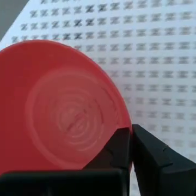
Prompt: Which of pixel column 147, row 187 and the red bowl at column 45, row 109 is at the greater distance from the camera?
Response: the red bowl at column 45, row 109

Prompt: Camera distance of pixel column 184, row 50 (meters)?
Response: ~0.131 meters

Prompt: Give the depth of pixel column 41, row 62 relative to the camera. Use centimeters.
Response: ~13.4 centimeters

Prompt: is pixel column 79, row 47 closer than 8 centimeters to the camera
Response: no

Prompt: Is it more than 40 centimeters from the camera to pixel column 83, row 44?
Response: no

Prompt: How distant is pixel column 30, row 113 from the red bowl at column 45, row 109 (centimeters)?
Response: ~1.4 centimeters

